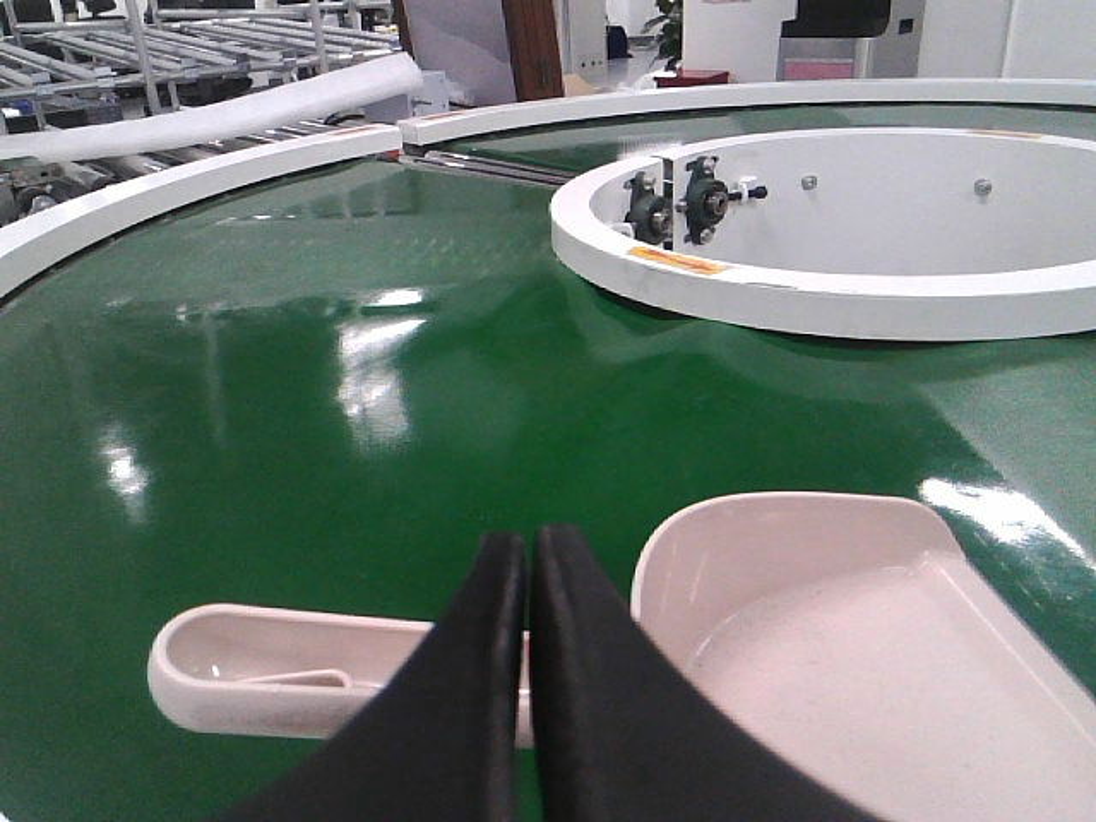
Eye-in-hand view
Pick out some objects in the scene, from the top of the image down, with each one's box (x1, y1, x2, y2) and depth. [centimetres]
black mechanical part: [685, 156, 733, 245]; 103.1 cm
black mechanical part: [625, 171, 673, 245]; 95.5 cm

